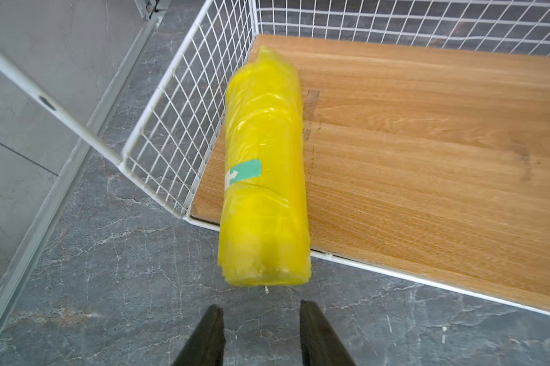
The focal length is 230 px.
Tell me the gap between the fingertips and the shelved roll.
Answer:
around 69 millimeters
